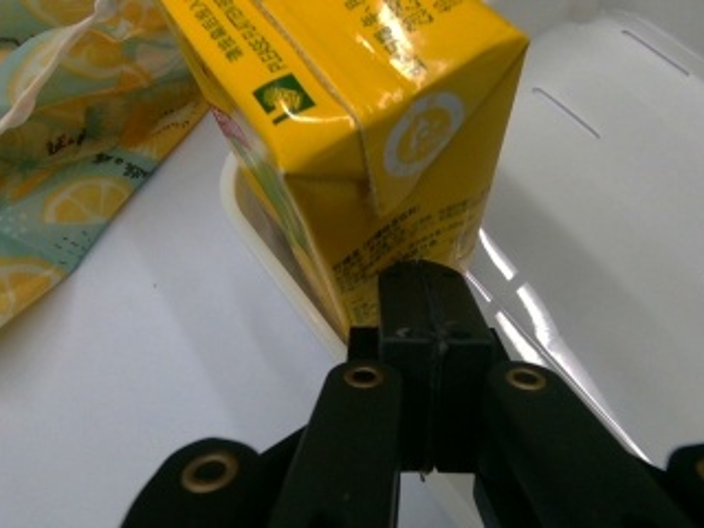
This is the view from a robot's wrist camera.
**Question:** What's the z-distance of the spot at column 225, row 67 from the camera? In cm, please. Just the number.
**Answer:** 8.0

**Question:** What is the depth value of the spot at column 36, row 225? In cm, please. Just the number.
**Answer:** 16.9

**Question:** how far away is the spot at column 227, row 328 from the camera in this shot
In cm, please. Just the number.
**Answer:** 16.7

**Question:** Need the closer of the spot at column 106, row 119 and the spot at column 212, row 421 to the camera.
**Answer:** spot at column 212, row 421

**Question:** which is deeper the spot at column 93, row 452 or the spot at column 491, row 414
**Answer:** spot at column 93, row 452

**Question:** In three-dimensional space, how far apart are the spot at column 491, row 414 and the spot at column 93, row 452? In cm, please. Just the number.
**Answer:** 14.0

